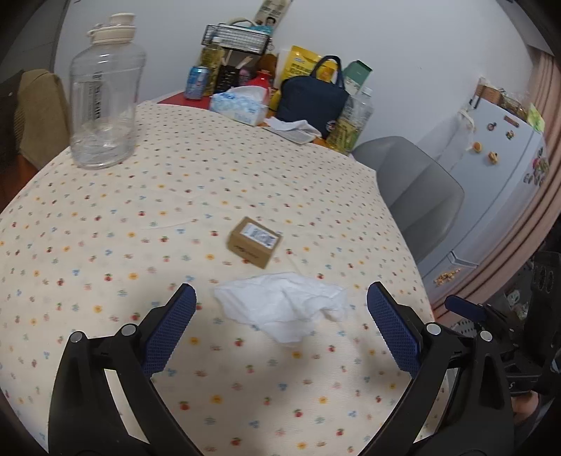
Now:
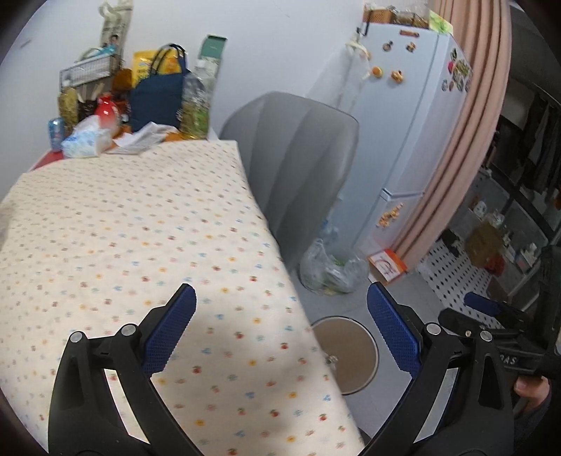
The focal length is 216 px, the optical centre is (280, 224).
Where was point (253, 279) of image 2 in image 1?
[414, 289]
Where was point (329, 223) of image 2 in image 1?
hidden
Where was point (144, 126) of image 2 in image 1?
[298, 120]
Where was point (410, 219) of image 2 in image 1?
[458, 285]
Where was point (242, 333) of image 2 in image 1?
hidden
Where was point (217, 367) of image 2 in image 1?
hidden
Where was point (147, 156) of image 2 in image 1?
[307, 151]
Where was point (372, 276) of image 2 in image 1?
hidden
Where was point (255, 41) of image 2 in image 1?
[390, 81]
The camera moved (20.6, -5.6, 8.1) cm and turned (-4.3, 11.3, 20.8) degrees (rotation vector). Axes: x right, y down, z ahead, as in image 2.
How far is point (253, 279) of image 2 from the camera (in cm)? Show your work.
In image 1: (414, 289)
Lens distortion: too large to triangulate
Depth ≈ 25.0 cm
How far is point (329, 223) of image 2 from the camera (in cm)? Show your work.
In image 1: hidden, so can't triangulate
Depth ≈ 117.2 cm
